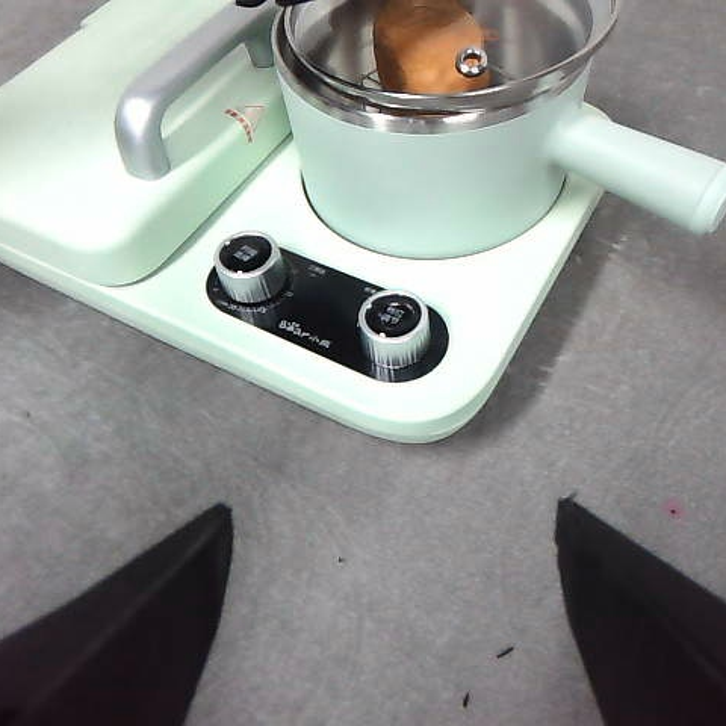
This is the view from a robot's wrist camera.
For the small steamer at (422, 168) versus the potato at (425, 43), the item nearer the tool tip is the small steamer.
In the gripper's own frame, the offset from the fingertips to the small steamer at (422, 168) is 1.4 cm right, 4.1 cm up and 22.0 cm forward.
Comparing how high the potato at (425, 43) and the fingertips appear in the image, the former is higher.
